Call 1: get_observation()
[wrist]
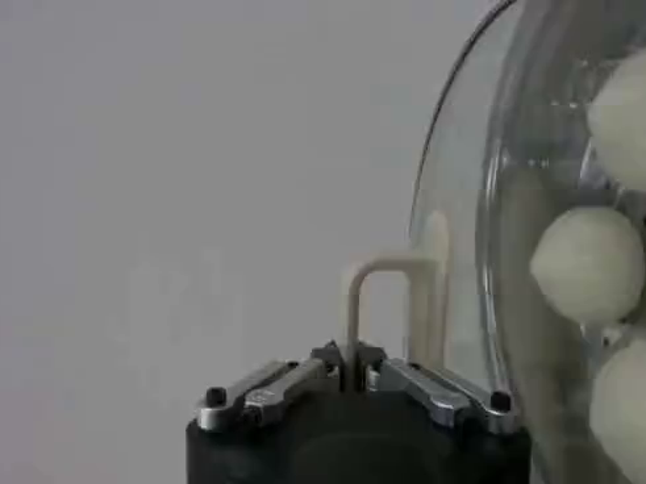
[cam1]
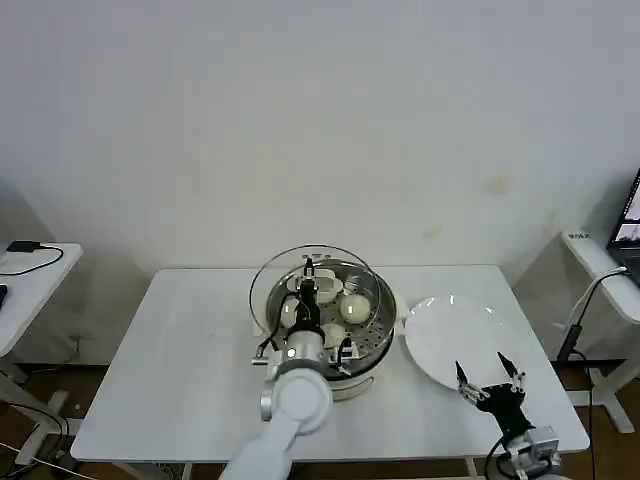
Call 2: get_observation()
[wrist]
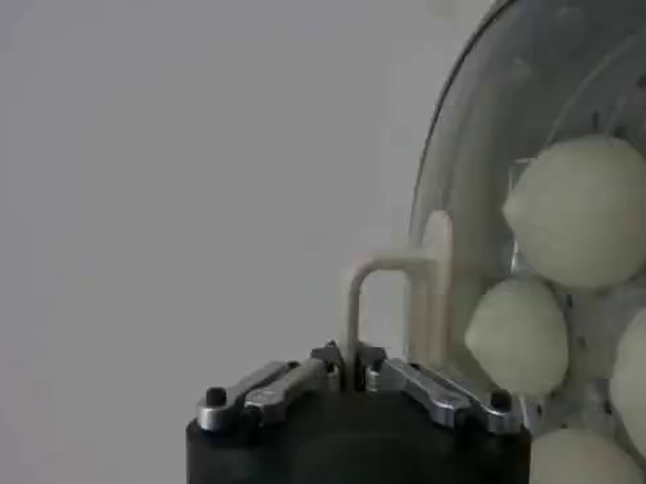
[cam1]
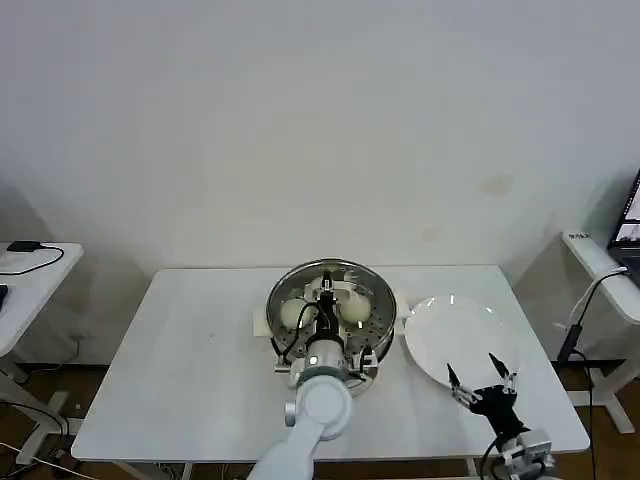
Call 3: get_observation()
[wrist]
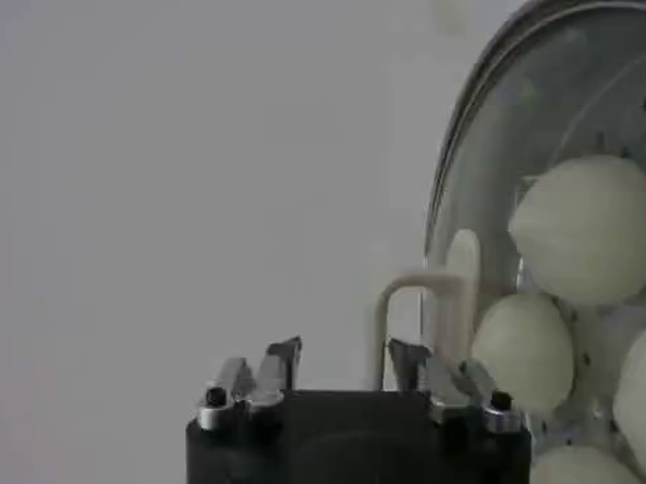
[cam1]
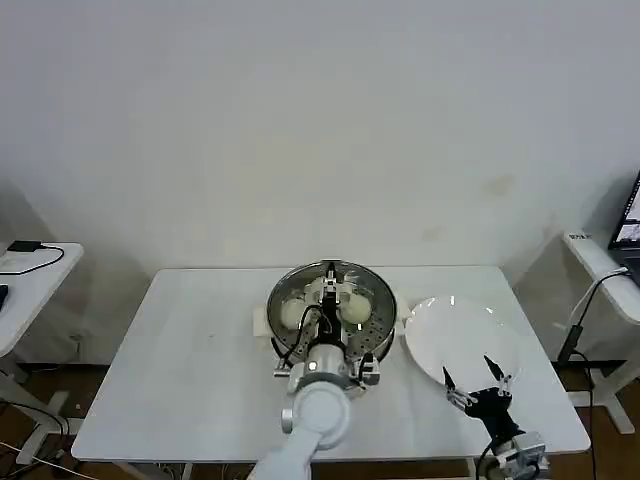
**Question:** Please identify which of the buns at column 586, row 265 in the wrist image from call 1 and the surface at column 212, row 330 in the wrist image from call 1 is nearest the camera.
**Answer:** The buns at column 586, row 265 in the wrist image from call 1, by the look of it.

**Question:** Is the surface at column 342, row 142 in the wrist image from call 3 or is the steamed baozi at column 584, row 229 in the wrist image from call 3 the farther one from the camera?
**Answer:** That would be the surface at column 342, row 142 in the wrist image from call 3.

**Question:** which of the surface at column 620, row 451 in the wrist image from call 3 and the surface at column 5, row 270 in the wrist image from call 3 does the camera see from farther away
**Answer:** The surface at column 5, row 270 in the wrist image from call 3.

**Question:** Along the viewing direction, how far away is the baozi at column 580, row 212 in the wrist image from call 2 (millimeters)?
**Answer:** Around 192 millimeters.

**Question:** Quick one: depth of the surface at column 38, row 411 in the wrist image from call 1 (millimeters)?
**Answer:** 537 millimeters.

